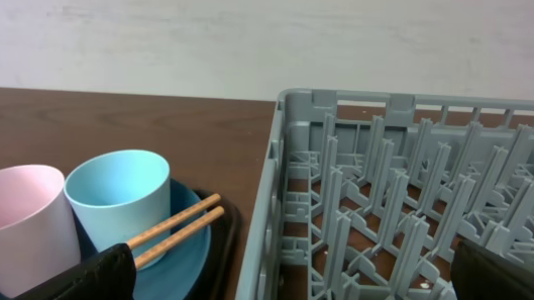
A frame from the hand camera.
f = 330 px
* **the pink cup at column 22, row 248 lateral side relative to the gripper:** Left
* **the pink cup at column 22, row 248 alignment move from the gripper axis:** Left 7.0 inches and down 3.1 inches
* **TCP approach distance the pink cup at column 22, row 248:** 3.8 inches
